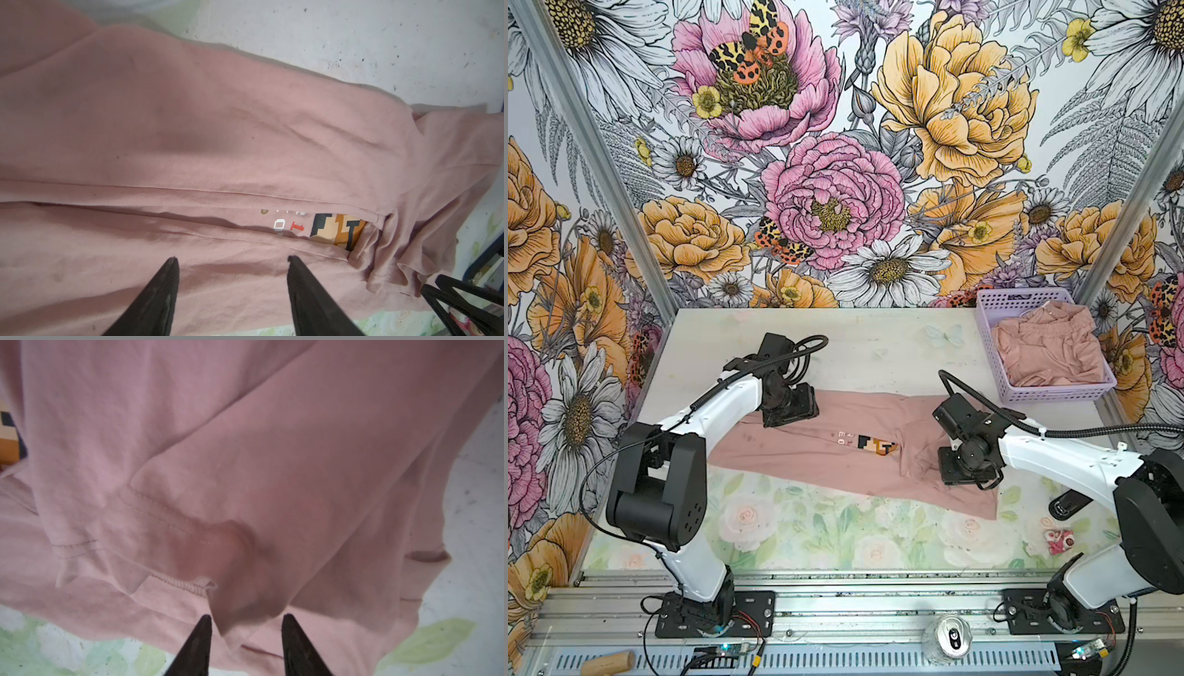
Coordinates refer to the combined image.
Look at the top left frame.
The shirt near x=205, y=131 within 40 mm of the fingers' ends?
no
